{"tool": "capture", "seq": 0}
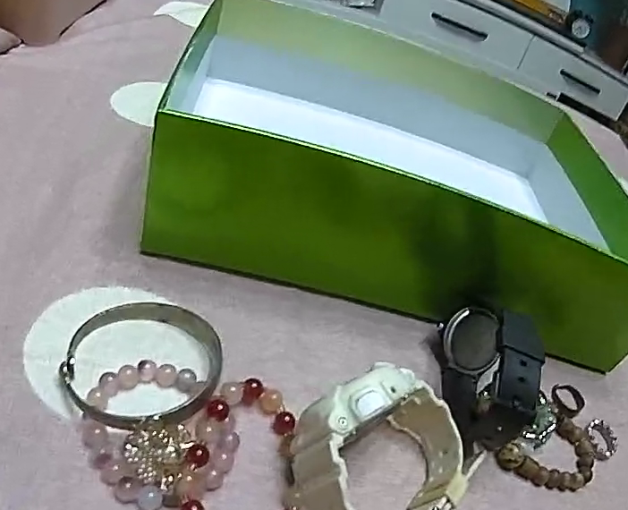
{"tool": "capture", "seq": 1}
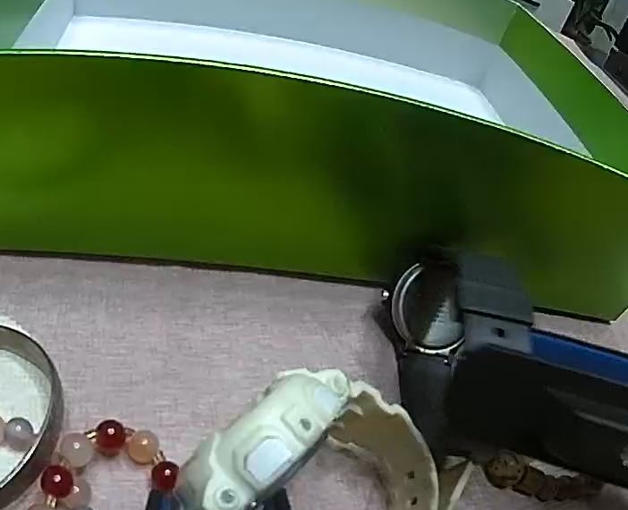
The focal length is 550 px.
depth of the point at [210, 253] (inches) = 6.8
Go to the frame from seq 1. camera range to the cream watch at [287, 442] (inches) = 4.0
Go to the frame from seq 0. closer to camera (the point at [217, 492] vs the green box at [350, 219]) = point at [217, 492]
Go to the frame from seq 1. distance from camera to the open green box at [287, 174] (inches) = 6.1
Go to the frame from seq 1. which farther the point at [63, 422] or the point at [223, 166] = point at [223, 166]
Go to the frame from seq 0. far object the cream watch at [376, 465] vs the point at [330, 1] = point at [330, 1]
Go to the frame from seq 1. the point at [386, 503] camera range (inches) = 5.5
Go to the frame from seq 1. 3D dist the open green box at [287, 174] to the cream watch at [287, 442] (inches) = 3.1
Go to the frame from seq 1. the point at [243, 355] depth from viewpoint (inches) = 6.3
